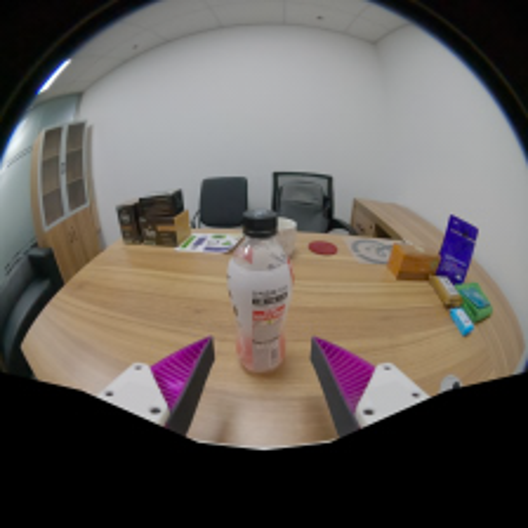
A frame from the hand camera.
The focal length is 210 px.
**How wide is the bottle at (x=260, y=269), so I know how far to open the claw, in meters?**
I'd put it at 0.056 m.

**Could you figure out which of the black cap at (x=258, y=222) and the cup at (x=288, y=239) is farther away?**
The cup is the more distant one.

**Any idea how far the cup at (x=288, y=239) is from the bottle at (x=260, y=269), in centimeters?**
Around 34.1 cm, point to point.

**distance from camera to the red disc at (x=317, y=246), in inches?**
It's roughly 23.6 in from the lens.

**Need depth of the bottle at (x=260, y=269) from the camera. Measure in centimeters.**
It's roughly 17.2 cm from the lens.

